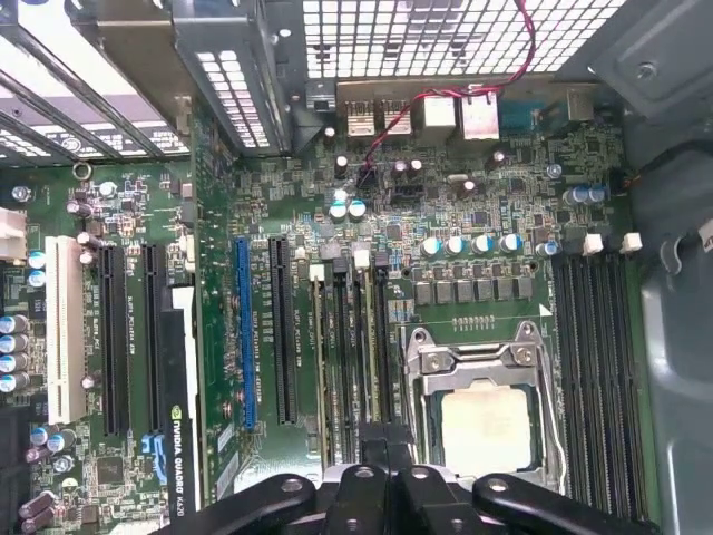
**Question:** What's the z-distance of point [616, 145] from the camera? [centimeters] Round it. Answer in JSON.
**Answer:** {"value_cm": 24}

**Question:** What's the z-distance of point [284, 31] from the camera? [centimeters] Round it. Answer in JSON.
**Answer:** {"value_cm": 15}

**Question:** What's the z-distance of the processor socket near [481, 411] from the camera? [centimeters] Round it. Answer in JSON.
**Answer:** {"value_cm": 21}

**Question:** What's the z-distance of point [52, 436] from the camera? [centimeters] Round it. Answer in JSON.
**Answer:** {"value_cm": 20}

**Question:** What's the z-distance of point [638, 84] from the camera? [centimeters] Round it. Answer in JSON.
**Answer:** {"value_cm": 17}

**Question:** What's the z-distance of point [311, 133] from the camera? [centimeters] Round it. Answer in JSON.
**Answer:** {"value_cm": 22}

